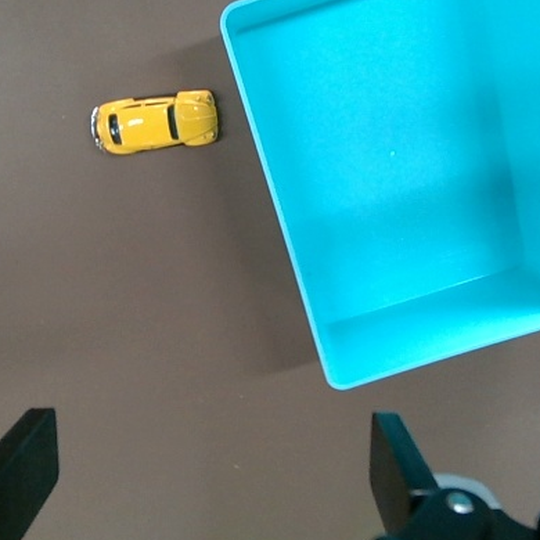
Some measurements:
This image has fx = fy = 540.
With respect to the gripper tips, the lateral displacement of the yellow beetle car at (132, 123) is 89 mm left.
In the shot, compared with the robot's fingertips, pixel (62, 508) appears lower.
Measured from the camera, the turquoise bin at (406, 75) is 484 mm away.
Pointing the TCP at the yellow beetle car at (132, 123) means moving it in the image up.
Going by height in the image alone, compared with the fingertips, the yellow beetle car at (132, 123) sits higher.
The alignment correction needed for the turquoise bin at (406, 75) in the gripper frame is 152 mm right and 161 mm up.
